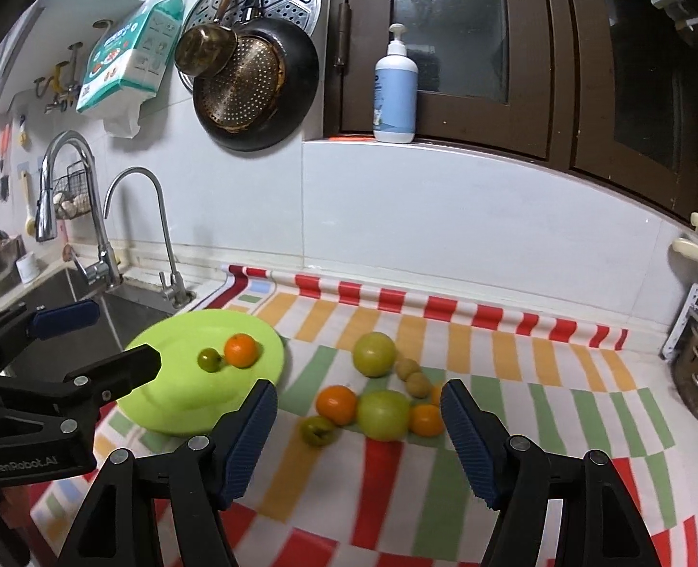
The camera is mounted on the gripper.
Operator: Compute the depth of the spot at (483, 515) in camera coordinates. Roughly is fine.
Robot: ~0.17m
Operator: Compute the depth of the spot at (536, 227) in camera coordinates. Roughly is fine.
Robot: ~0.35m
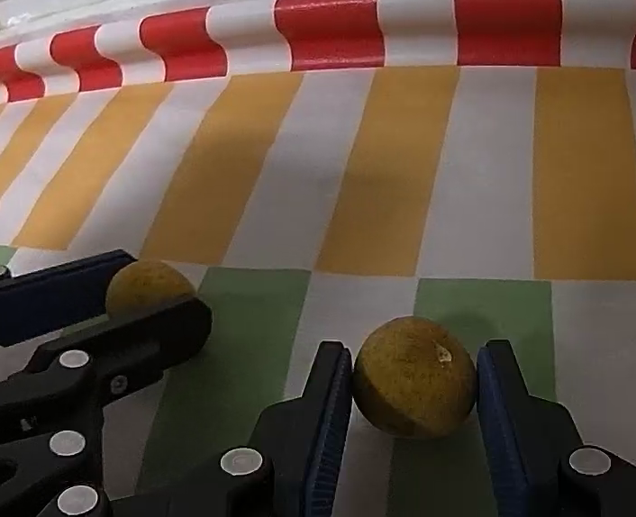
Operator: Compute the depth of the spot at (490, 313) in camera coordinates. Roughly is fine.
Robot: ~0.15m
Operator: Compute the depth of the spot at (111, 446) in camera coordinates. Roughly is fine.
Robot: ~0.15m
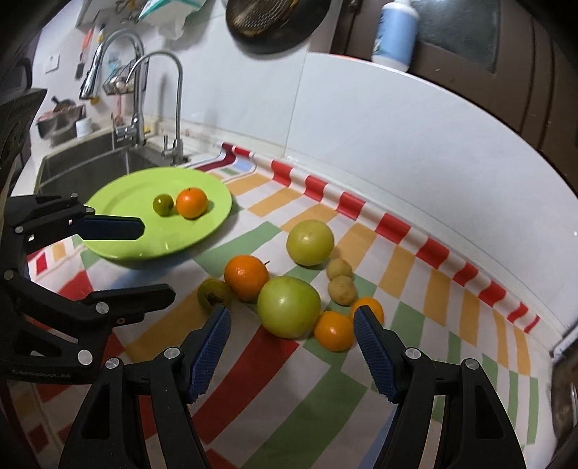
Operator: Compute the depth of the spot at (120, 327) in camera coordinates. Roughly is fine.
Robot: ~0.14m
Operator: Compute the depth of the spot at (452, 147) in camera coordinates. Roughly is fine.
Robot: ~0.22m
